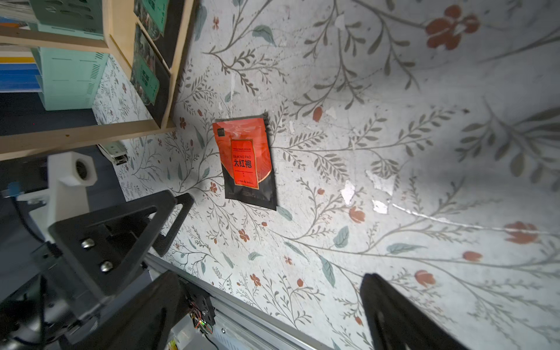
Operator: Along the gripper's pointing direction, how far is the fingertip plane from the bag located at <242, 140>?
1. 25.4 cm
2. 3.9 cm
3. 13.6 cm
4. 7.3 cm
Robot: 3
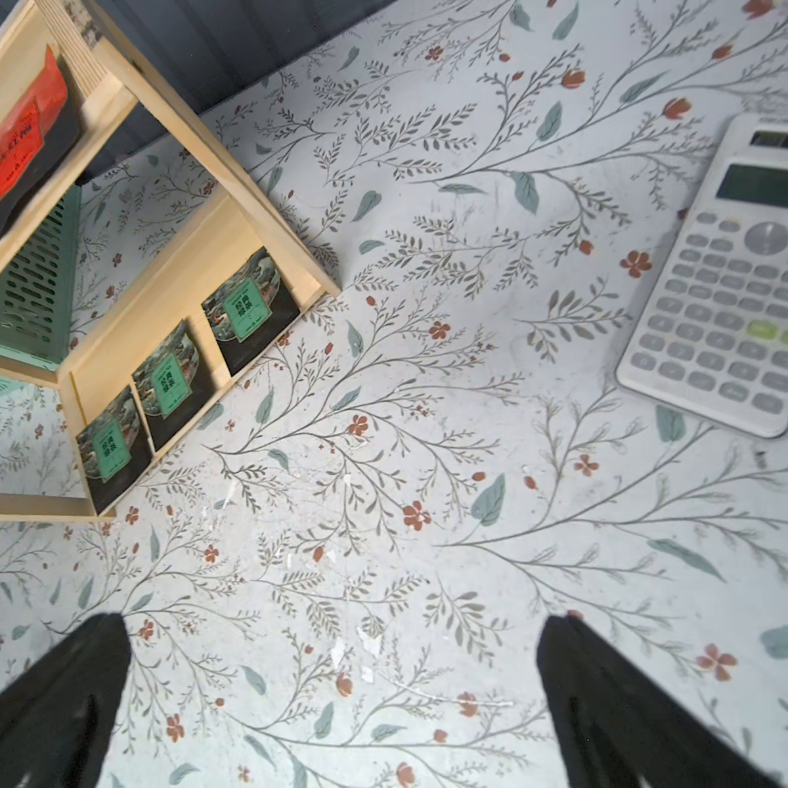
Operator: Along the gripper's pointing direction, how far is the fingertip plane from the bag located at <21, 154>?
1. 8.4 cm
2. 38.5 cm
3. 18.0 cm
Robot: 3
